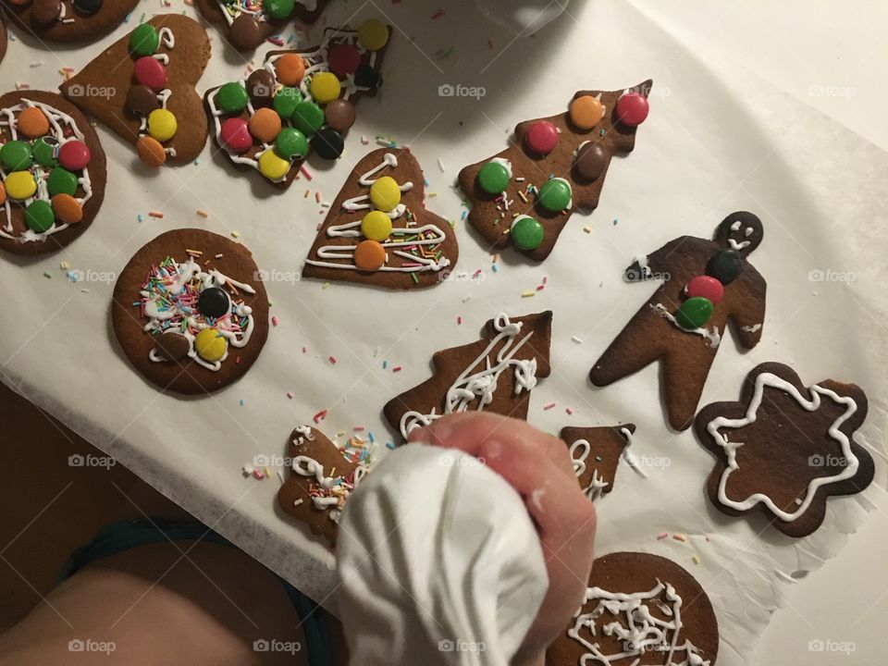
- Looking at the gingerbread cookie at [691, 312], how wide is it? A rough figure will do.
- ~0.06 m
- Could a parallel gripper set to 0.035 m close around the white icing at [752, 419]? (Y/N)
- N
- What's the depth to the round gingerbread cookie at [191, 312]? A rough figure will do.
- ~0.43 m
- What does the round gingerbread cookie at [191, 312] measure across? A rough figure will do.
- ~0.07 m
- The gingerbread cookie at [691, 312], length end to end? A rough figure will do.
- ~0.10 m
